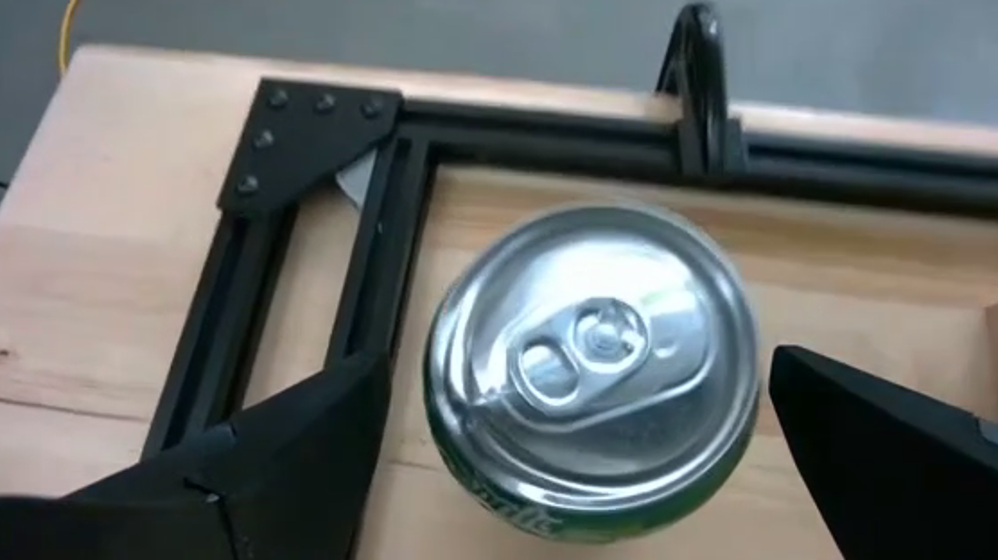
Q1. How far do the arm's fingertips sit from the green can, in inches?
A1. 0.1 in

